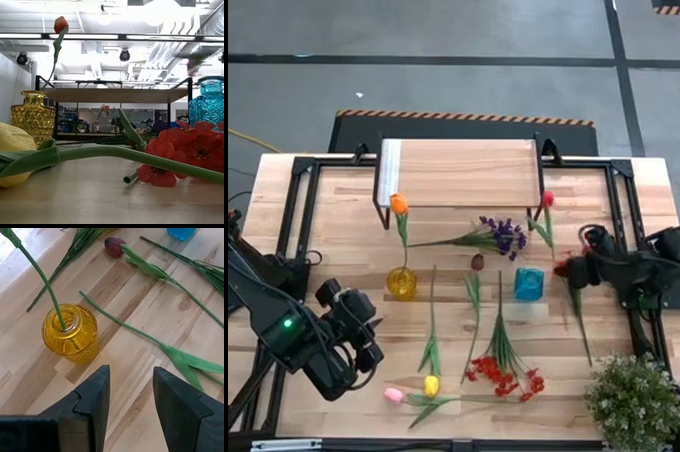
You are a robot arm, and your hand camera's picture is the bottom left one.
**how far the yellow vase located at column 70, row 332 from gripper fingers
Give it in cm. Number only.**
15.0

